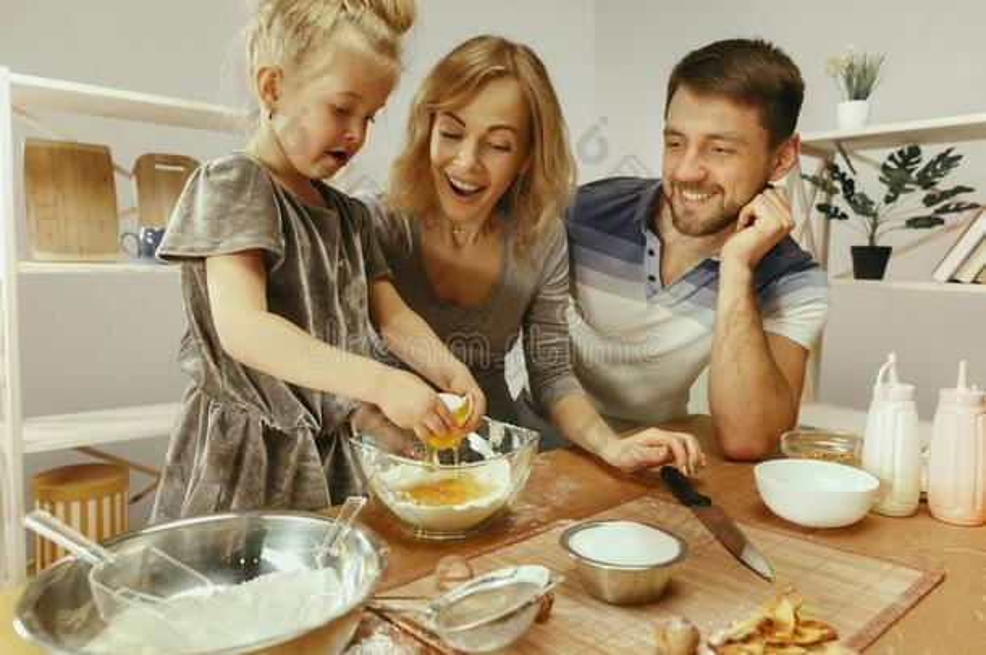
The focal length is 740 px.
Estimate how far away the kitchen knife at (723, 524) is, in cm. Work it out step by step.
Opposite edges: (661, 467), (773, 578)
True size across the view ≈ 19.5 cm
Size in pixels = √((773 - 661)² + (578 - 467)²) = 158 px
Distance = focal length · true size / size in pixels = 740 · 19.5 / 158 = 91.3 cm
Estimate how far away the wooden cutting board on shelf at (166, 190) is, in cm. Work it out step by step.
Opposite edges: (182, 154), (140, 227)
True size across the view ≈ 24.9 cm
Size in pixels = √((182 - 140)² + (227 - 154)²) = 84 px
Distance = focal length · true size / size in pixels = 740 · 24.9 / 84 = 219.4 cm
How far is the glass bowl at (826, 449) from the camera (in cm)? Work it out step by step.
Opposite edges: (780, 440), (861, 451)
True size across the view ≈ 13.5 cm
Size in pixels = √((861 - 780)² + (451 - 440)²) = 82 px
Distance = focal length · true size / size in pixels = 740 · 13.5 / 82 = 121.8 cm
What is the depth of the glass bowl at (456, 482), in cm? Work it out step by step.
Opposite edges: (352, 448), (538, 448)
True size across the view ≈ 22.1 cm
Size in pixels = 538 - 352 = 186 px
Distance = focal length · true size / size in pixels = 740 · 22.1 / 186 = 87.9 cm
